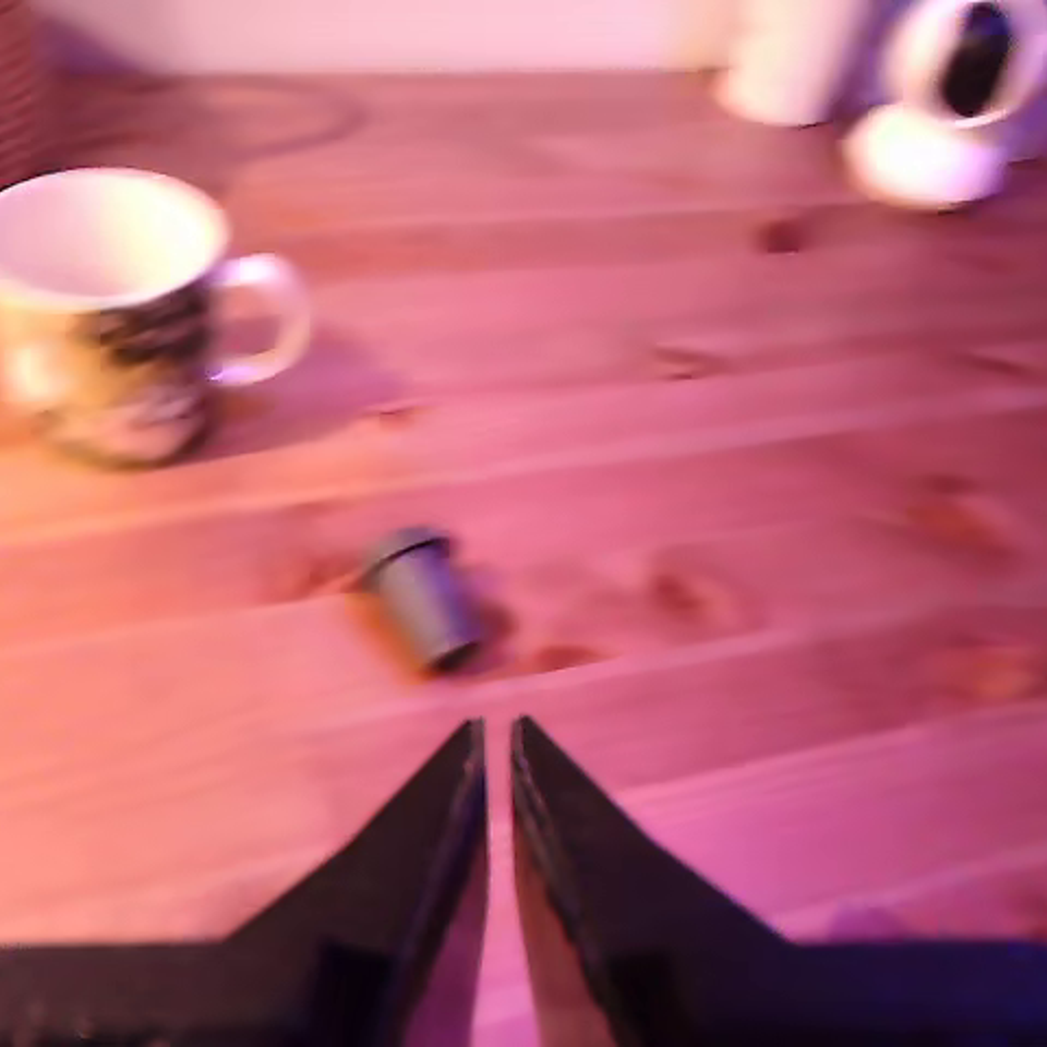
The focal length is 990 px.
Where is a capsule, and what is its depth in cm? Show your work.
Pixel: (422, 594)
Endpoints: (392, 625), (461, 576)
Apparent size = sqrt((461 - 392)^2 + (625 - 576)^2) = 85 px
Actual size: about 2.7 cm
Distance = focal length * actual size / apparent size = 990 * 2.7 / 85 = 31.4 cm
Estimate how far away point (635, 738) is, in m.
0.313
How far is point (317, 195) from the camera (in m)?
0.512
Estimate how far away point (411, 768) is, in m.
0.297
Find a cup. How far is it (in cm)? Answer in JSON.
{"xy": [107, 310], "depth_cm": 30.5}
